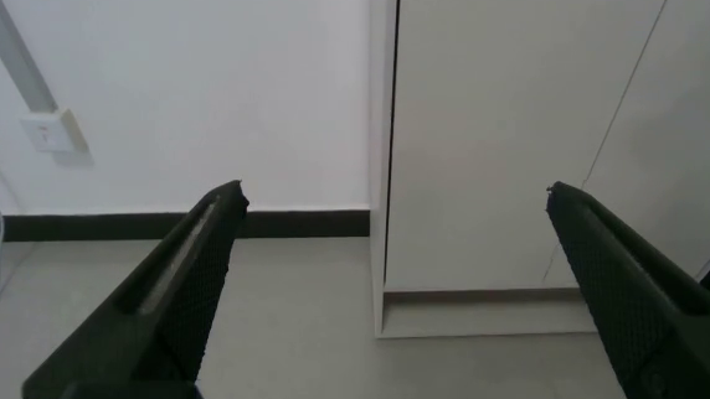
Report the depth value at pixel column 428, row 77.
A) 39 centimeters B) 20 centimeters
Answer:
A
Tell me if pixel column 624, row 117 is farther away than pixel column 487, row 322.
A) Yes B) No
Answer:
B
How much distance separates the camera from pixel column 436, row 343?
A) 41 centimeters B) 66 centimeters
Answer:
B
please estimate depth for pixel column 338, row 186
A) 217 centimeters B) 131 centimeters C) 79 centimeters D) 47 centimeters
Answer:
C
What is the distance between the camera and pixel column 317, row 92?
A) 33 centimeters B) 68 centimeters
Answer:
B
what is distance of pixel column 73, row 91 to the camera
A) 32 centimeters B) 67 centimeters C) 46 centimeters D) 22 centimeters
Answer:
B
